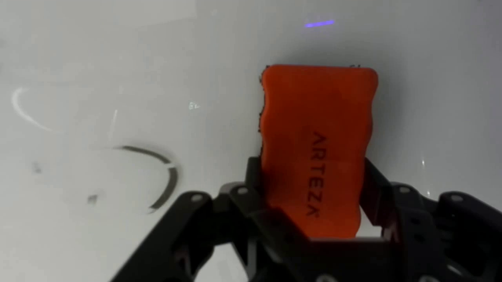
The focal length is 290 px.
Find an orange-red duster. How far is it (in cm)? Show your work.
Pixel: (315, 150)
Edges: (262, 150), (364, 154)
Apparent span = sqrt((364 - 262)**2 + (154 - 150)**2) = 102 px
Real span ~ 5.0 cm
Distance from the camera = focal length * real span / apparent span = 290 * 5.0 / 102 = 14.2 cm
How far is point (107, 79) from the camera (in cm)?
14.5
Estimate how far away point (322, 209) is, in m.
0.146
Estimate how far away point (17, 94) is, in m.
0.142
